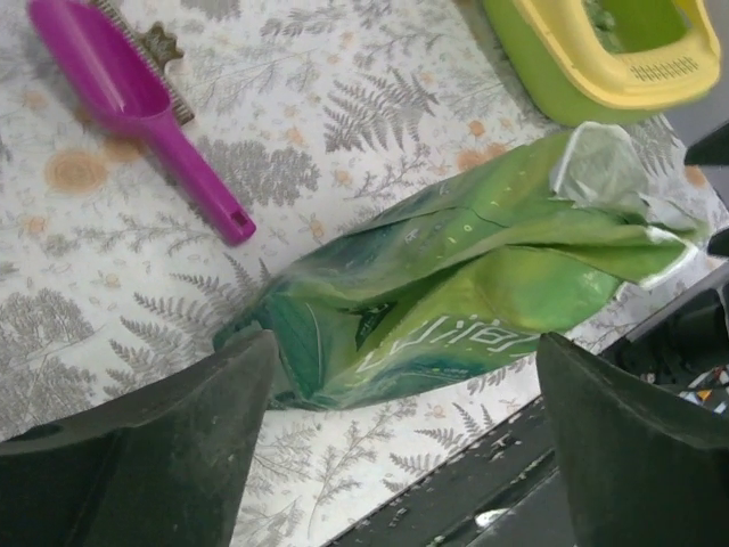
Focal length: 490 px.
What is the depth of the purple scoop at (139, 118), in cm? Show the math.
Real size ~ 4.8 cm
Endpoints: (121, 133), (169, 95)
Size in pixels = sqrt((169 - 121)**2 + (133 - 95)**2) = 61 px
Distance = focal length * real size / size in pixels = 490 * 4.8 / 61 = 38.6 cm
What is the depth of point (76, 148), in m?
0.380
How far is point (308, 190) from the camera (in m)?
0.445
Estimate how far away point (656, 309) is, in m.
0.564
